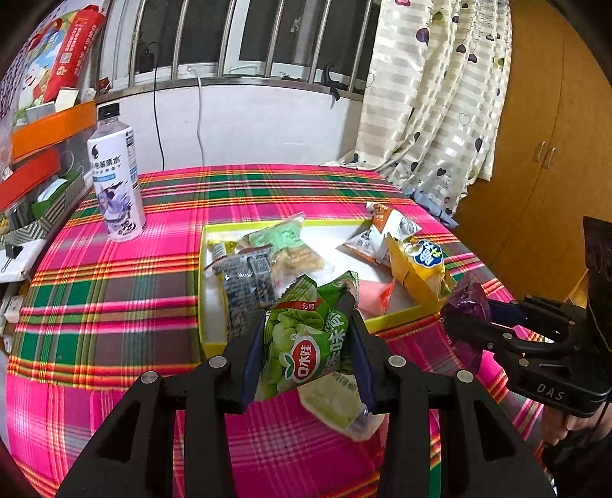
How far away does the surface at (162, 318) sit from the point where this was shot? 19.1 centimetres.
Of the green snack bag at (306, 340) and the surface at (384, 420), which sits deeper in the scene? It would be the surface at (384, 420).
how far away is the surface at (163, 237) from the camera in this shot 27.8 centimetres.
